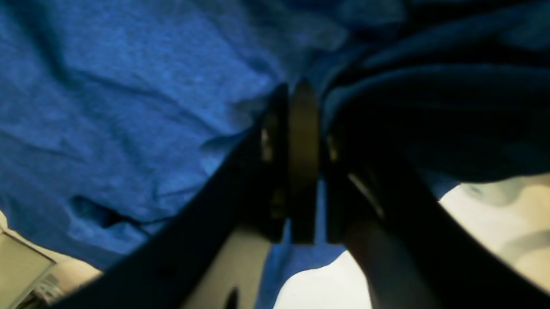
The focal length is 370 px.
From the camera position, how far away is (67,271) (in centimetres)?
62.7

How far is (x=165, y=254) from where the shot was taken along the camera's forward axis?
6.3 centimetres

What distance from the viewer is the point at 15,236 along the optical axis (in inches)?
24.82

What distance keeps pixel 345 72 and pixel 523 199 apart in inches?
3.53

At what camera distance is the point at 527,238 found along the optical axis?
148mm

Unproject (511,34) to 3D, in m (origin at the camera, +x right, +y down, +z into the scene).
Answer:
(0.063, -0.032, 0.090)

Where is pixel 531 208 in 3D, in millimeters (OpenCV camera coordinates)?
(103, 22, 137)

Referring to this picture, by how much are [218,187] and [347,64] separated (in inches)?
2.44

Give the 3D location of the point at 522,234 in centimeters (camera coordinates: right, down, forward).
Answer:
(10.7, 3.5, 14.8)

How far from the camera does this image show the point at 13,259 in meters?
0.619

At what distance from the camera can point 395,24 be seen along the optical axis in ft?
0.339

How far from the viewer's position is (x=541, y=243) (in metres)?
0.147

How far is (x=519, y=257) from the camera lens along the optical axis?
157mm

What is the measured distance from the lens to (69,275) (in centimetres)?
63.2
